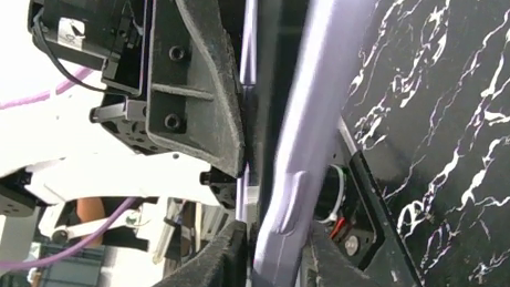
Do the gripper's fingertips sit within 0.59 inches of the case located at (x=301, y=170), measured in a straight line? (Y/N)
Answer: N.
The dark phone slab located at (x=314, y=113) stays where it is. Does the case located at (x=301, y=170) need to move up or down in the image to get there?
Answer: Up.
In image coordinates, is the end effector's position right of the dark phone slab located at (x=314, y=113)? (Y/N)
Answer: N.
